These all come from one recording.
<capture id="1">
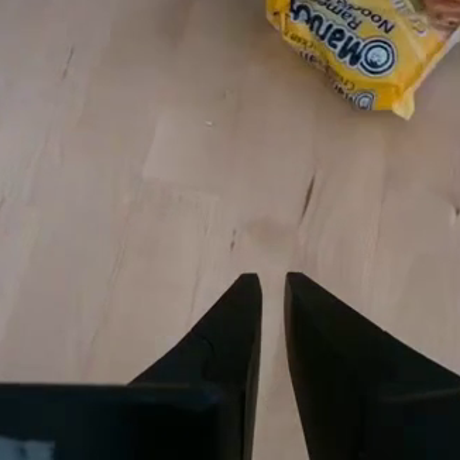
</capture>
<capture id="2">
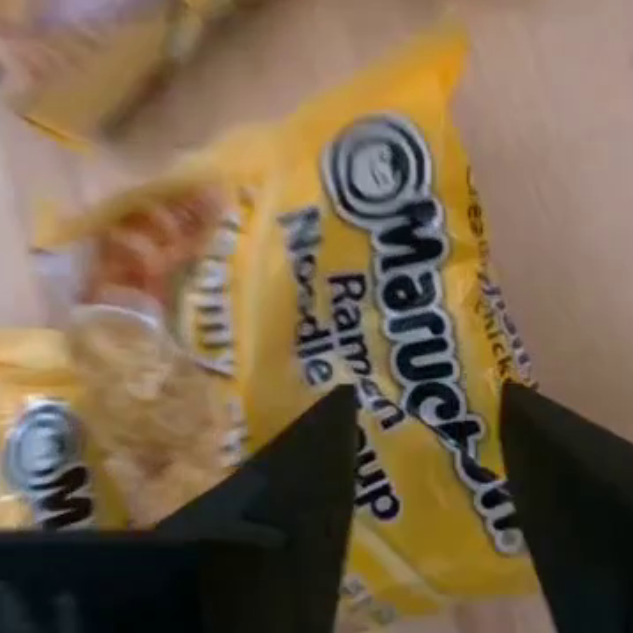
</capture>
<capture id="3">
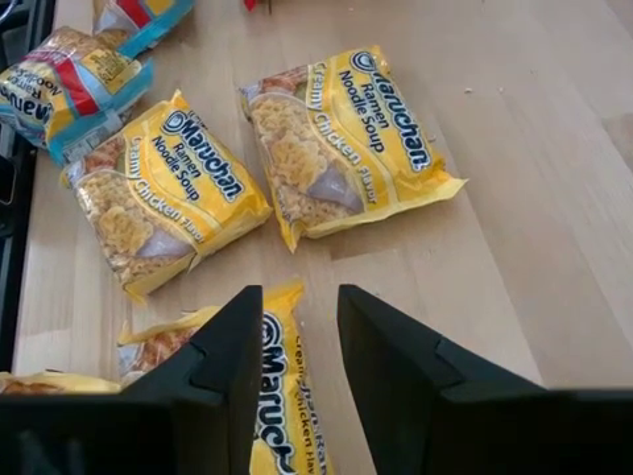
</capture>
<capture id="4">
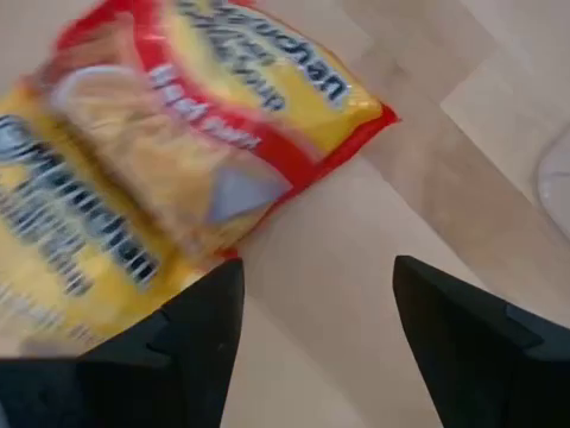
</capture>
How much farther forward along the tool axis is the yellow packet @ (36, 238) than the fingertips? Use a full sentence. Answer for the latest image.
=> The axial distance from the jaws to the yellow packet @ (36, 238) is 2.3 in.
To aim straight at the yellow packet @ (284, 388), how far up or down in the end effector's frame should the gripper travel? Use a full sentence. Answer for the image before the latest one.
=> In the wrist camera image, the vertical offset of the yellow packet @ (284, 388) from the gripper's pointing line is 3.7 in down.
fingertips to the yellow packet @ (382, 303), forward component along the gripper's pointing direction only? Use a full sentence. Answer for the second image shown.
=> The approach-axis offset between the TCP and the yellow packet @ (382, 303) is 0.7 in.
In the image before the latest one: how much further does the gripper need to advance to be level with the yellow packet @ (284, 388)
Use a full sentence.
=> The remaining forward travel before the fingers are even with the yellow packet @ (284, 388) is 3.3 in.
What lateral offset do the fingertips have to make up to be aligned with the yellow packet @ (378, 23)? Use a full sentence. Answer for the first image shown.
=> The sideways correction needed to align the end effector with the yellow packet @ (378, 23) is 3.1 in right.
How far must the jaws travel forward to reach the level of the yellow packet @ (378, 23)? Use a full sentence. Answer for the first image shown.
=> Looking down the gripper's axis, the fingertips are behind the yellow packet @ (378, 23) by 7.7 in.
